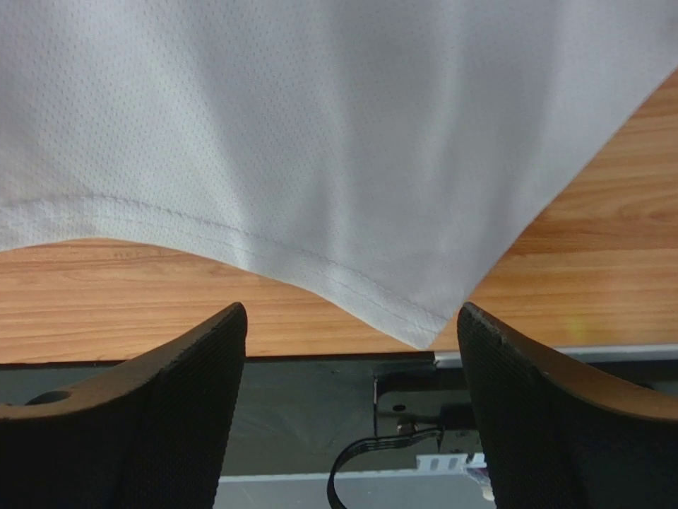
how far away is the white t-shirt @ (314, 138) from the camera in this shot Answer: 12.4 cm.
Along the viewing direction, how far away is the point at (320, 83)? Answer: 11.3 cm.
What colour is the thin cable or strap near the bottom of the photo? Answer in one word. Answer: Black
Need the farther of the point at (570, 110) and the point at (201, 194) from the camera. Answer: The point at (201, 194).
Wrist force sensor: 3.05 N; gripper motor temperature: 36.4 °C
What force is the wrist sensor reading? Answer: The wrist force sensor reads 3.05 N.
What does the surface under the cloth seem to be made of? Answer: Wood or wood-effect laminate
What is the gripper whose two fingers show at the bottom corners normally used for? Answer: It is used for grasping and holding objects.
